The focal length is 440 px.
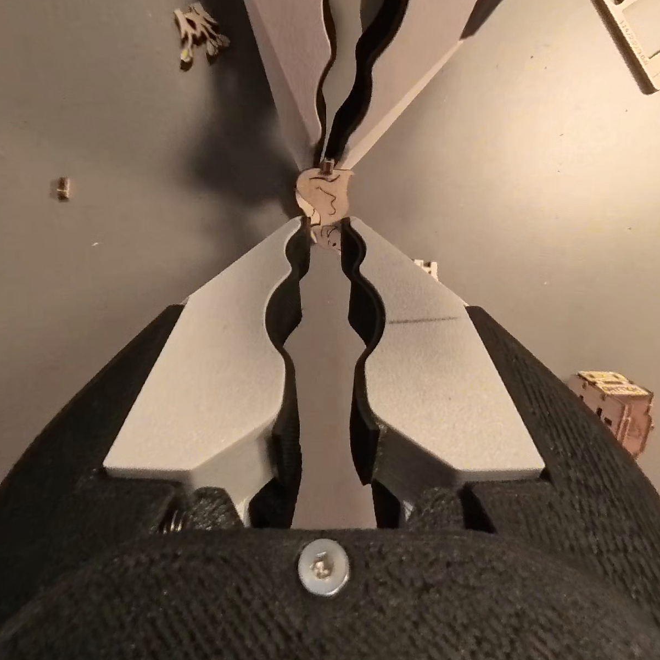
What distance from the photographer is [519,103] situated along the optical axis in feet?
0.580

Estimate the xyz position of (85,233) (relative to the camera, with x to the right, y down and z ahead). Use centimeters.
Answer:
(-8.6, -3.5, 15.1)

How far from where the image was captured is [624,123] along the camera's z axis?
0.189 m

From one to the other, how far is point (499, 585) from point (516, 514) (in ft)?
0.040

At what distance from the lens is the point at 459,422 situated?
0.244 feet

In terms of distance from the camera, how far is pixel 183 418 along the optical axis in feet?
0.246

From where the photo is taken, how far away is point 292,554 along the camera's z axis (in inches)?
2.22

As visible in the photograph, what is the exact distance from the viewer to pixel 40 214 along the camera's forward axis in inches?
5.78

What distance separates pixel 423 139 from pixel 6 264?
160 mm

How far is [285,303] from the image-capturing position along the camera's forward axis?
10.2cm

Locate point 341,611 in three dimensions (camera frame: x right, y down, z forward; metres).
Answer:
(0.001, 0.029, 0.052)

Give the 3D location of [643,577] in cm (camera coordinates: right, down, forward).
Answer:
(3.7, 2.8, 5.8)

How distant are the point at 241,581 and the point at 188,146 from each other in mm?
144

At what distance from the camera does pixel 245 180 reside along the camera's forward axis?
15.9cm

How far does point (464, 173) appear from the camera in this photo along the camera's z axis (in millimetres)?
176

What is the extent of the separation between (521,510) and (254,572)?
0.036 meters
